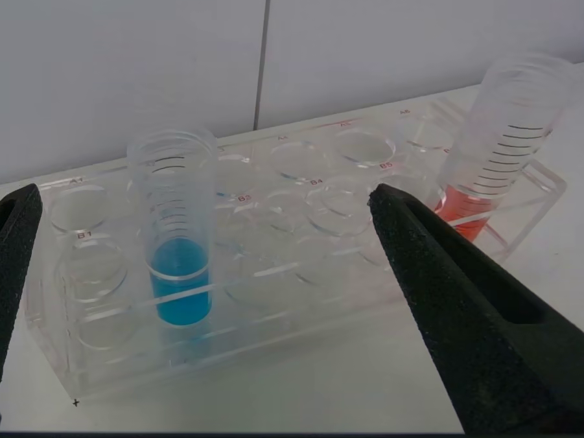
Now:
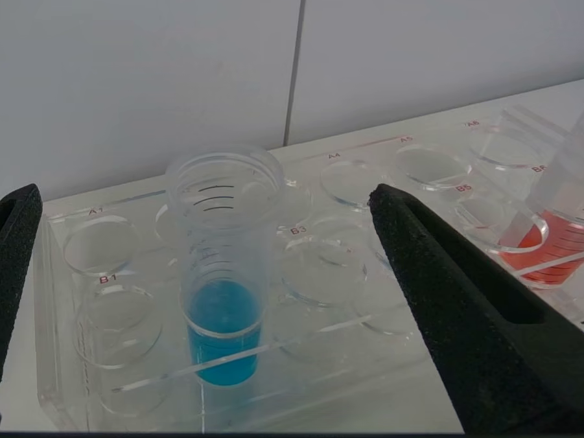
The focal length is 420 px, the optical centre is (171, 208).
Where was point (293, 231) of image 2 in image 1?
[240, 199]
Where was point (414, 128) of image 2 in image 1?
[357, 115]
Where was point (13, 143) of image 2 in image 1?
[0, 120]
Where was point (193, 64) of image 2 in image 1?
[161, 53]
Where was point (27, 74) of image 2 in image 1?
[14, 58]
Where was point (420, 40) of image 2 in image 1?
[360, 37]
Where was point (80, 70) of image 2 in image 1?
[61, 56]
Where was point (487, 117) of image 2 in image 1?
[419, 107]
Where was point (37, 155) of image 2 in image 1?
[22, 131]
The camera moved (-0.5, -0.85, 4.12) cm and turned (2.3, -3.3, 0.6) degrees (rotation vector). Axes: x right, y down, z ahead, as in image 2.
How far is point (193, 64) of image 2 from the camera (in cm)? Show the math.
Same point in image 1: (161, 53)
Lens distortion: small
Corrected for the turn = (161, 53) rotated by (-2.3, 3.3, -0.6) degrees = (184, 72)
Parallax in x = 184 - 193 = -9 px, too small to triangulate
Estimated depth ≈ 26.8 cm
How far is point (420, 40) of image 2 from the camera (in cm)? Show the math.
Same point in image 1: (360, 37)
Lens distortion: small
Corrected for the turn = (360, 37) rotated by (-2.3, 3.3, -0.6) degrees = (385, 50)
Parallax in x = 385 - 420 = -35 px
Pixels from centre = 385 - 171 = 214 px
Depth = (focal length * move right - pixels from centre * move ahead) / parallax = (420 * (-0.5) - 214 * 4.12) / (-35) = (-210 - 881.68) / (-35) = -1091.68 / (-35) = 31.2 cm
